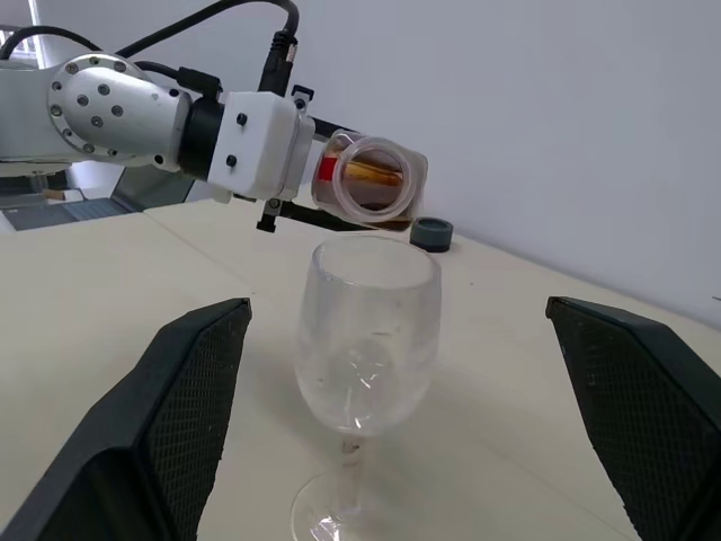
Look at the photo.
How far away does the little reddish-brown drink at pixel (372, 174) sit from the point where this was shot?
21.1 cm
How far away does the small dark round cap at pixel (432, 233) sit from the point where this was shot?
64.4 cm
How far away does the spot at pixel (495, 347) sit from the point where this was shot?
44.4 cm
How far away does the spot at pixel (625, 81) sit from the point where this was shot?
52.8 cm
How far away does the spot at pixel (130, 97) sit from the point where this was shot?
23.0 cm
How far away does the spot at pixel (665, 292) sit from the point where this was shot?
55.7 cm
